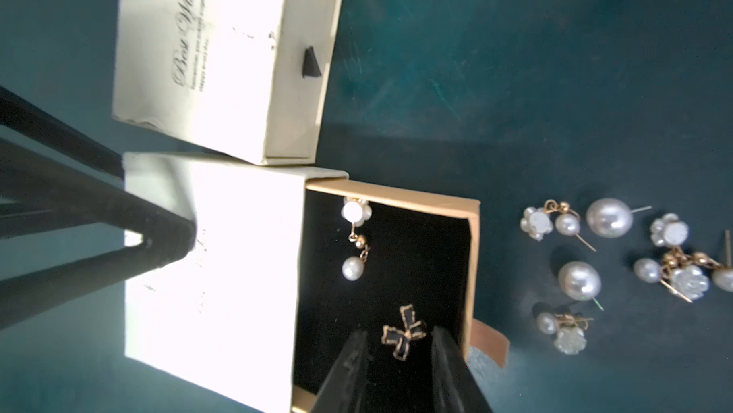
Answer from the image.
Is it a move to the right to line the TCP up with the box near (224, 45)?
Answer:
No
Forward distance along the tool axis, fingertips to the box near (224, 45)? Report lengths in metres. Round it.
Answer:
0.05 metres
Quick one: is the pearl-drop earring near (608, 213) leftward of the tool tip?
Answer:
No
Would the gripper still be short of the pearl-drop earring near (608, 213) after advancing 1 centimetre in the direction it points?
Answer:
Yes
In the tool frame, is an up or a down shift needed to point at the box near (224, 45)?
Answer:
Up
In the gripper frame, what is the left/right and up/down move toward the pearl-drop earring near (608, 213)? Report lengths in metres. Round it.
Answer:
Right by 0.08 metres, up by 0.04 metres
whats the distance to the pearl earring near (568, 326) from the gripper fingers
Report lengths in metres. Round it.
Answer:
0.08 metres
